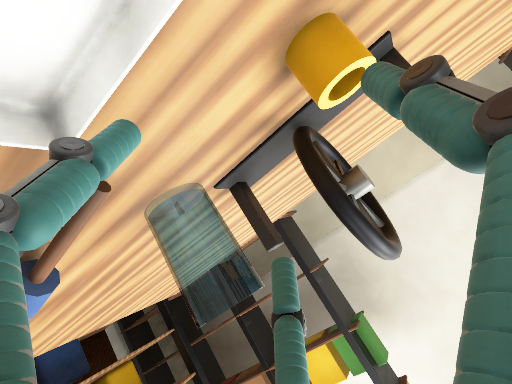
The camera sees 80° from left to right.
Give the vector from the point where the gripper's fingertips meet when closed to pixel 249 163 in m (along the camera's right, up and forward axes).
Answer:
(-0.011, 0.027, 0.247)

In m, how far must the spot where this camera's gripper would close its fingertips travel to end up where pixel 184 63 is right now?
0.098

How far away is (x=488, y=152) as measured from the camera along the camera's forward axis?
0.226ft

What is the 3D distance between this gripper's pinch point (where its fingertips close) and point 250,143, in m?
0.212

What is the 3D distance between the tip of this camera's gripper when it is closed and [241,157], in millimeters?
231

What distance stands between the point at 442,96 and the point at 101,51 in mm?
154

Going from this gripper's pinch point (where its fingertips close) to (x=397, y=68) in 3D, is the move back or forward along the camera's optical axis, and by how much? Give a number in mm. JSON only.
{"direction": "back", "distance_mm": 48}

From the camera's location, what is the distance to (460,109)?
0.249 ft

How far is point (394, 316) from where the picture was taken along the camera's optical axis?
2799mm

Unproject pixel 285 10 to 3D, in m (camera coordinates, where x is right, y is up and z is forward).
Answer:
(0.021, 0.127, 0.214)

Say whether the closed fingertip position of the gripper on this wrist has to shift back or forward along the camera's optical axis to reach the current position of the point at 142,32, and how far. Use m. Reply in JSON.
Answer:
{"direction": "back", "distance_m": 0.026}

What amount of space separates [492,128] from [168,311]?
117.54 inches

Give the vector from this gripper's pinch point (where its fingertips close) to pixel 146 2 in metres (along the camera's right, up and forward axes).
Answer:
(-0.052, 0.075, -0.028)

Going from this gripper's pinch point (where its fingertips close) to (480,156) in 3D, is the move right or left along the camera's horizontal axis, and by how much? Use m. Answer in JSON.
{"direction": "right", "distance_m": 0.049}

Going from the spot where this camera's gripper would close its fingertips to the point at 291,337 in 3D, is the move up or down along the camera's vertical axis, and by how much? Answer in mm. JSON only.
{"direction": "down", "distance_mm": 84}

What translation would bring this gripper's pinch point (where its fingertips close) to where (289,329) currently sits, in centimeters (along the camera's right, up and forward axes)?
(1.5, -8.2, -1.0)

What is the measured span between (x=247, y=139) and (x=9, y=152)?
225mm

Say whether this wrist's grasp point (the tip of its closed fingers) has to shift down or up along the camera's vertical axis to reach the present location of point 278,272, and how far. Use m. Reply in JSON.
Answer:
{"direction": "down", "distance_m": 0.061}

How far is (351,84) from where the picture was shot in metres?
0.267

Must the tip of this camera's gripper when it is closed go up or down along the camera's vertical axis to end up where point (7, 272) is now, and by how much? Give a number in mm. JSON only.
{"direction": "down", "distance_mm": 30}
